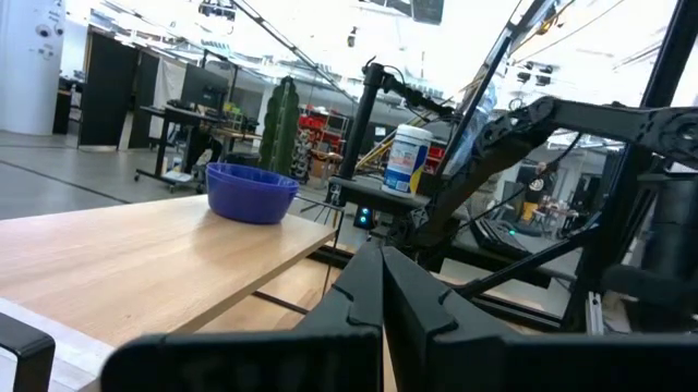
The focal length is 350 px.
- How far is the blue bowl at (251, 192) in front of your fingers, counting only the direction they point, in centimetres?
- It's 30.8 centimetres.
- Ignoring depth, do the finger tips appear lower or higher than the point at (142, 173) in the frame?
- The finger tips are lower in the frame.
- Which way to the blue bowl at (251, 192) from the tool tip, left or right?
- Left, I think.
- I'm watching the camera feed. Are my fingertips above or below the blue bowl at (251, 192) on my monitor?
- In the picture, the fingertips are below the blue bowl at (251, 192).
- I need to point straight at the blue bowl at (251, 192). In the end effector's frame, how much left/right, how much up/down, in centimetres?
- It's 13.3 centimetres left and 8.2 centimetres down.
